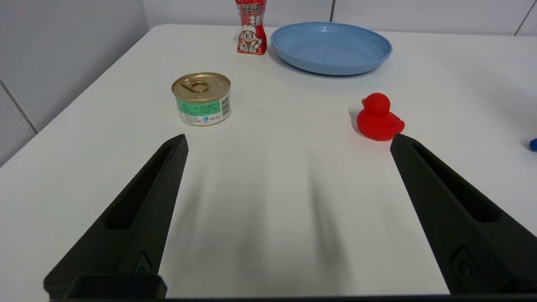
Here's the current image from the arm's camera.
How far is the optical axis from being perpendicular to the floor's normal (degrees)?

41 degrees.

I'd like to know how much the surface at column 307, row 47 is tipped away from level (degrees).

4 degrees.

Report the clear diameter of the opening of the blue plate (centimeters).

18.6 cm.

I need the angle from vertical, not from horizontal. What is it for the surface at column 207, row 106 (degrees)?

3 degrees.

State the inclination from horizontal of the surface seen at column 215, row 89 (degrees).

4 degrees.

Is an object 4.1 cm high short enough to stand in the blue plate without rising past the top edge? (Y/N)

N.

